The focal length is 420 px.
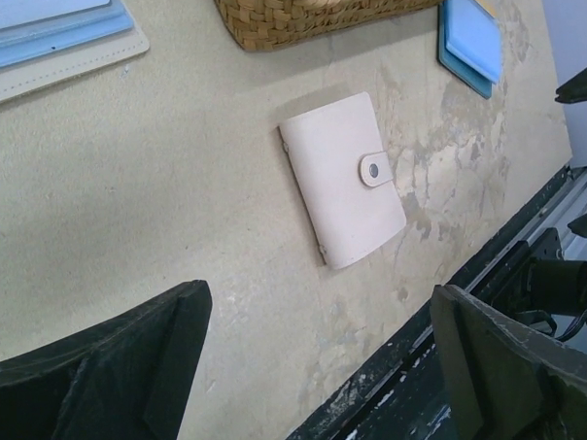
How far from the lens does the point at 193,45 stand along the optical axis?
24.7 cm

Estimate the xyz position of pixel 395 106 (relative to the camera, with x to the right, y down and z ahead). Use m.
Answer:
(0.087, -0.097, 0.351)

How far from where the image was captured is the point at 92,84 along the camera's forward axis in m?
0.22

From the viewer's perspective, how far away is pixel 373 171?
11.41 inches

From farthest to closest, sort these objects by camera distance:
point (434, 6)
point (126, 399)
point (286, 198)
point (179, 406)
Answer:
point (434, 6), point (286, 198), point (179, 406), point (126, 399)

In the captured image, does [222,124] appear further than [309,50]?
No

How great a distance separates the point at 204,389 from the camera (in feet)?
0.80

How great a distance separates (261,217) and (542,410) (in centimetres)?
21.5

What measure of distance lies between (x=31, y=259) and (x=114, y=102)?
0.276ft

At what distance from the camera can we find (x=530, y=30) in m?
0.52

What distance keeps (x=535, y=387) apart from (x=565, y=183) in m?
0.64

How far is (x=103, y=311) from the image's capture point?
21.5 cm

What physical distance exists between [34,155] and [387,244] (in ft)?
0.79

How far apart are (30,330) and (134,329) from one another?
12.7 cm

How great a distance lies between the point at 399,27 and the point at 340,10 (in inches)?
5.47

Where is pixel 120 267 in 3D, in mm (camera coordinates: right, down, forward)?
(-86, 24, 220)

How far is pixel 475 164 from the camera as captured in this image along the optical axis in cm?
42.7

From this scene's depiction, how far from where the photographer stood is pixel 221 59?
25.7 cm

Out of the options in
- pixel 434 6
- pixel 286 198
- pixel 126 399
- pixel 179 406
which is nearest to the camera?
pixel 126 399

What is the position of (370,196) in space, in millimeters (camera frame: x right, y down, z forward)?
(55, -16, 293)

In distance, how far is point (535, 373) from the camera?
69 mm

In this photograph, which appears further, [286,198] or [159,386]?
[286,198]

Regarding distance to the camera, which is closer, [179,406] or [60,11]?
[179,406]
